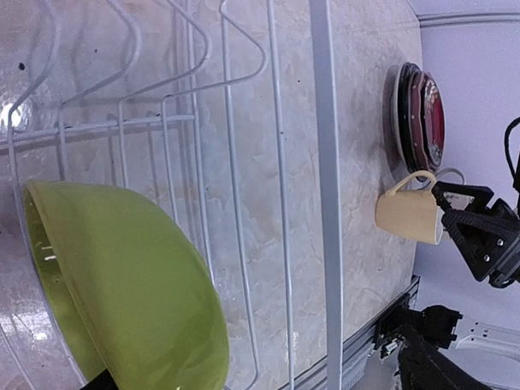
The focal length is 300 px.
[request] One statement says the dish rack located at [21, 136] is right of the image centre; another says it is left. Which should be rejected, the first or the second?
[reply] the first
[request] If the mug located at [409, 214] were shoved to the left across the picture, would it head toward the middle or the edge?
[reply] the middle
